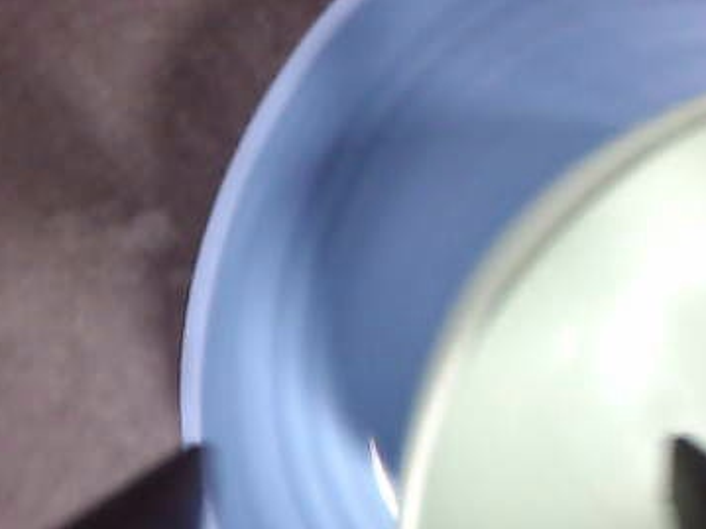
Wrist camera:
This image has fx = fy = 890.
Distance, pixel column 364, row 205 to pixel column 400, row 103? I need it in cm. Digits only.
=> 2.0
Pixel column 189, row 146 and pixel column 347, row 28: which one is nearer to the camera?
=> pixel column 347, row 28
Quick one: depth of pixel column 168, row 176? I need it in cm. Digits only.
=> 16.7
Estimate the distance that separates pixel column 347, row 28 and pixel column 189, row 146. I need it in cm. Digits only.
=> 4.0
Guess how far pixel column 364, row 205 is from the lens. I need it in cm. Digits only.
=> 16.2
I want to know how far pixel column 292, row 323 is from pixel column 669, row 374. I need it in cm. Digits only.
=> 7.5
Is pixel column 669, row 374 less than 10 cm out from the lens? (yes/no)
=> No.
